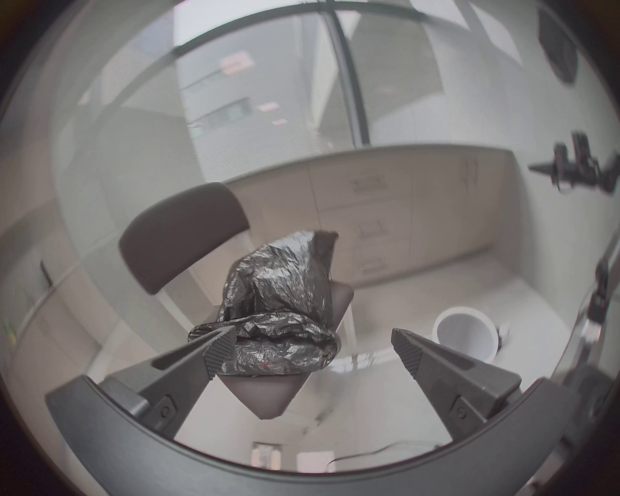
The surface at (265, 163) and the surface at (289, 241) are 86.4 centimeters apart.
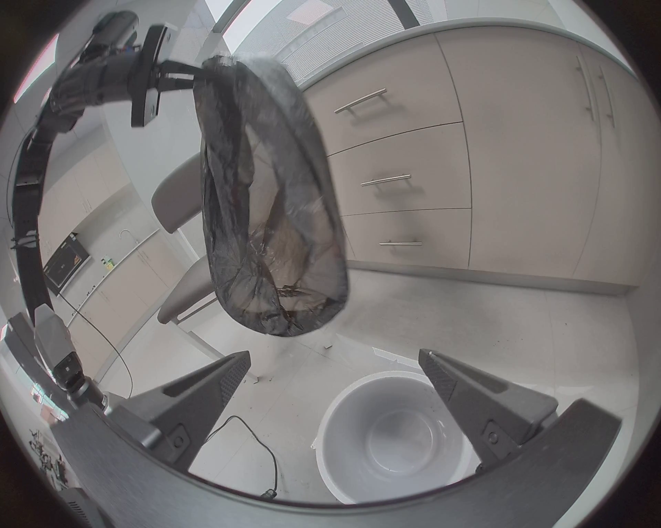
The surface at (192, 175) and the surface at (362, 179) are 62.4 centimeters apart.
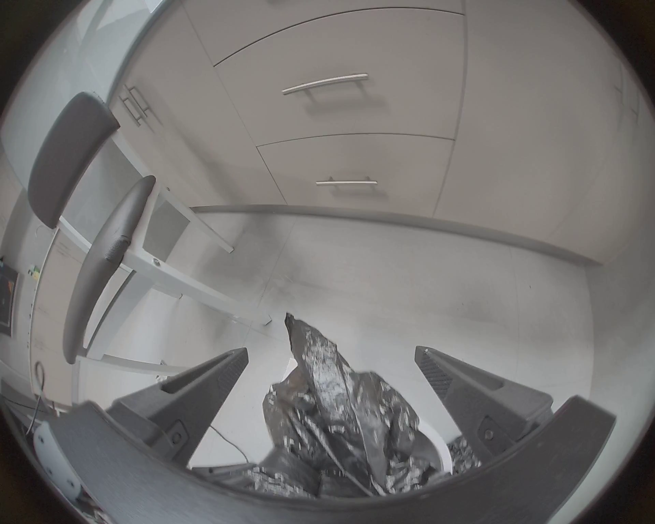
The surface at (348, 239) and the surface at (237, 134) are 45.5 centimeters apart.
